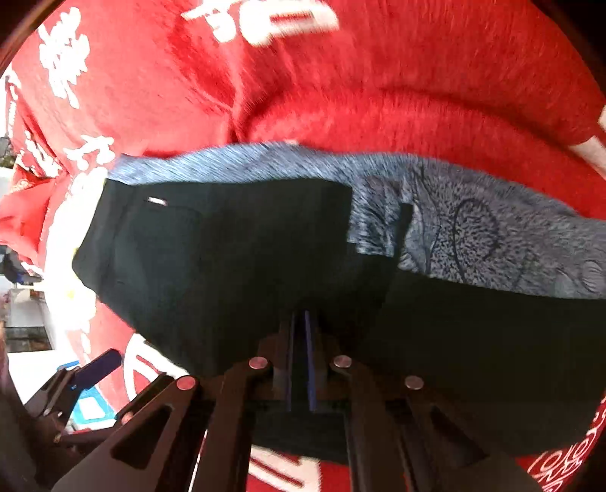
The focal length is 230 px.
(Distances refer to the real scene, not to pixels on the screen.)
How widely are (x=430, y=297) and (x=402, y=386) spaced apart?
0.062 m

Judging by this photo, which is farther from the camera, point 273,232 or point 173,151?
point 173,151

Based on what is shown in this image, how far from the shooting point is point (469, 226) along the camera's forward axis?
100 millimetres

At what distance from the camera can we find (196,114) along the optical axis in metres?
0.223

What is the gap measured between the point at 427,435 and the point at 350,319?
0.083 m

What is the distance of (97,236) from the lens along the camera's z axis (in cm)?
23.4

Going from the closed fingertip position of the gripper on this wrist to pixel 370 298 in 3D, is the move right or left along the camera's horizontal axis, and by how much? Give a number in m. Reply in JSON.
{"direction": "right", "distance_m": 0.040}

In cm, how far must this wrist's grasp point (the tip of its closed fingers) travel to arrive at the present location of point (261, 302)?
2.9

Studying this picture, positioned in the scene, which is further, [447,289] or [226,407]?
[447,289]

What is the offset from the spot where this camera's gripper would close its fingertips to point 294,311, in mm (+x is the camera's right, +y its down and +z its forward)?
(-3, -4, 7)

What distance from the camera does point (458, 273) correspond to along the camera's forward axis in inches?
4.17

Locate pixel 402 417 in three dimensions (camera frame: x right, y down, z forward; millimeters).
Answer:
(35, 53, 58)

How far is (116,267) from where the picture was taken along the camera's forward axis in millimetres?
210

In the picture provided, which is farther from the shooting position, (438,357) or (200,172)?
(200,172)

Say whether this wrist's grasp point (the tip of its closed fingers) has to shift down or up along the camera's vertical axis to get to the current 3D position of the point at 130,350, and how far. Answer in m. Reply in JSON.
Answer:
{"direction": "down", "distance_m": 0.068}

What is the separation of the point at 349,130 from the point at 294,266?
10.4 cm

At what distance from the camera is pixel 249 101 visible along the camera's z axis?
0.169 metres

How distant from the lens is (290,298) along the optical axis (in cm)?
13.8

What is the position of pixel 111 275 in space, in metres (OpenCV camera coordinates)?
(-0.219, 0.023, 0.212)

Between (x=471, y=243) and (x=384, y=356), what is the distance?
77 millimetres

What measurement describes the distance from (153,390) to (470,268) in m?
0.158

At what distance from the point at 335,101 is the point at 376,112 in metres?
0.033

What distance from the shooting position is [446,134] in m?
0.118

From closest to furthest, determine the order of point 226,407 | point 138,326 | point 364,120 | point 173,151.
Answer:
point 226,407, point 364,120, point 138,326, point 173,151

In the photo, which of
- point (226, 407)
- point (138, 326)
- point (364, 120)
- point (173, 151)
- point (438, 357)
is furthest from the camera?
point (173, 151)

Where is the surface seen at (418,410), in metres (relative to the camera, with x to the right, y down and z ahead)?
(0.038, 0.049, 0.054)

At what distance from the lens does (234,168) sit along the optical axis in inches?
6.30
